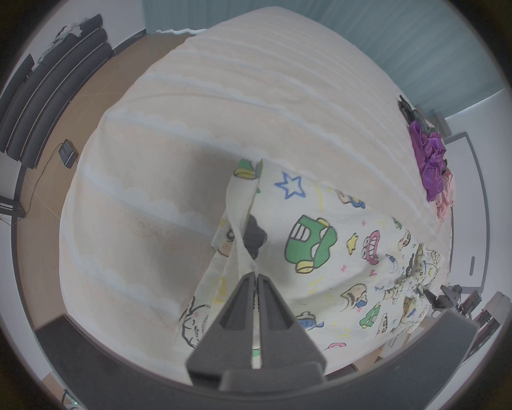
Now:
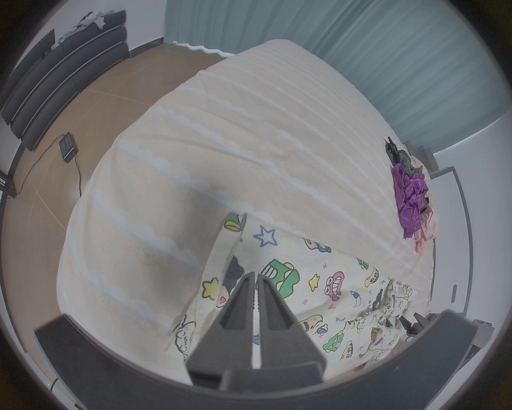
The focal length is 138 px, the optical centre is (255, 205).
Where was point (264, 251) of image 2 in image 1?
[289, 205]
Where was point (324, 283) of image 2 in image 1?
[361, 245]
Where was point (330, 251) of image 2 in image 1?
[363, 207]
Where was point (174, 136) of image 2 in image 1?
[167, 92]
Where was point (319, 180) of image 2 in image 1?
[339, 127]
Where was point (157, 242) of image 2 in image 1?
[152, 207]
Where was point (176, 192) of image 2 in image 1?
[171, 145]
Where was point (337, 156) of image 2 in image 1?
[353, 105]
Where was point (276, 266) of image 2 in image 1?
[308, 224]
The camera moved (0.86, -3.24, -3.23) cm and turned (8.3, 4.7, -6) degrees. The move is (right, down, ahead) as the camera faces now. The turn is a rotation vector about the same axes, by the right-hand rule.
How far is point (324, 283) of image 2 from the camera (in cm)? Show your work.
Match in image 1: (361, 245)
Lens distortion: too large to triangulate
Depth by eye ~ 16.3 cm
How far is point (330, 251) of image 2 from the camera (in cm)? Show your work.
Match in image 1: (363, 207)
Lens distortion: too large to triangulate
Depth by eye ~ 17.9 cm
